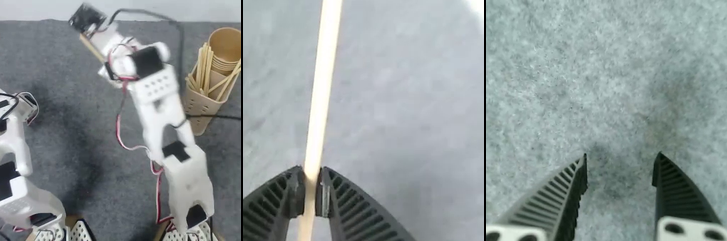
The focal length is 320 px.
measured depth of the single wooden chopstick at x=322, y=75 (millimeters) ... 119
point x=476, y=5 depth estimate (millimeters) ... 365
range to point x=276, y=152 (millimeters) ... 276
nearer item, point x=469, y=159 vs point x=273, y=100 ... point x=273, y=100
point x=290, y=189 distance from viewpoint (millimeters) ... 117
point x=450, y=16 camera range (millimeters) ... 358
